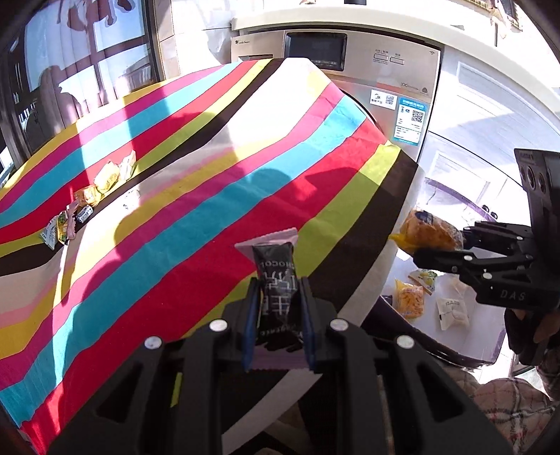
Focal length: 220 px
How much distance separates the camera from the silver washing machine @ (387, 75), in m? Just the number. -> 0.344
Guess how far point (256, 88) is from the lens. Give it in m. Just the number. -> 0.424
Out of the bread packet @ (429, 232) and the striped tablecloth @ (182, 182), which one is the farther away? -> striped tablecloth
Give an estimate of the distance between the striped tablecloth @ (182, 182) and the silver washing machine @ (387, 75). Give it in m. Just the number. -> 0.466
If I drew a straight line from the black chocolate snack bar @ (275, 277) to the bread packet @ (429, 232), how long would it be, in m? Just the number. -> 0.127
